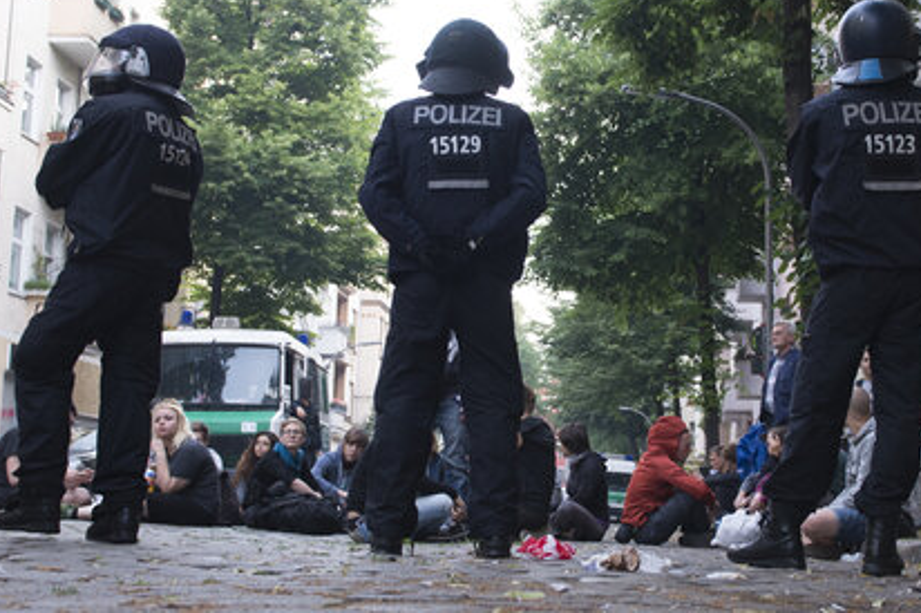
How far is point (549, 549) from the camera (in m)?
6.781
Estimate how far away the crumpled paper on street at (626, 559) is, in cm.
602.7
